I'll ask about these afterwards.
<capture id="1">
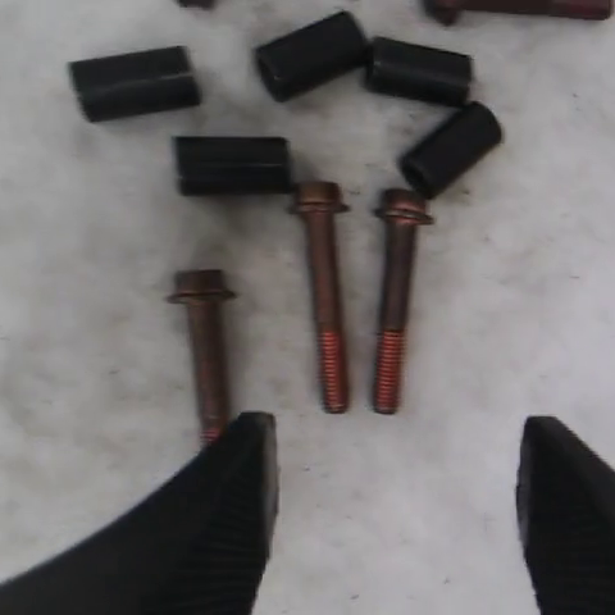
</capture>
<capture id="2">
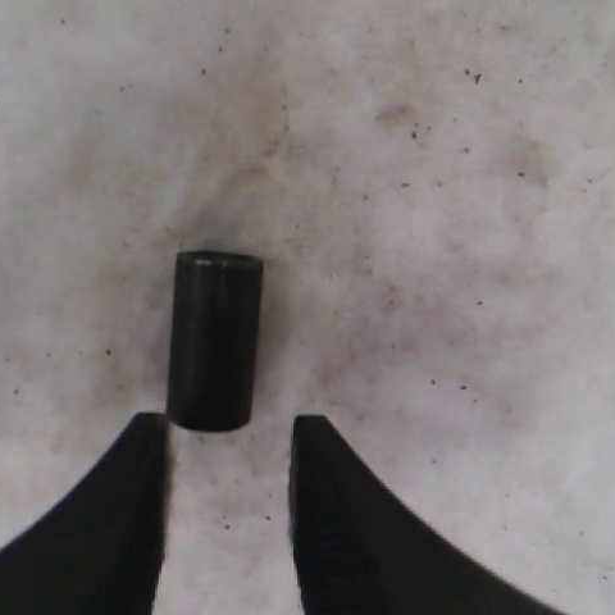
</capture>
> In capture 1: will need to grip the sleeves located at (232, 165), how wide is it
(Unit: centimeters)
That'd be about 1.7 cm.
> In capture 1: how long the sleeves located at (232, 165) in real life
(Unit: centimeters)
It comes to about 3.3 cm.
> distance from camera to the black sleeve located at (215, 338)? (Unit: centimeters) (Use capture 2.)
Looks like 12.2 cm.
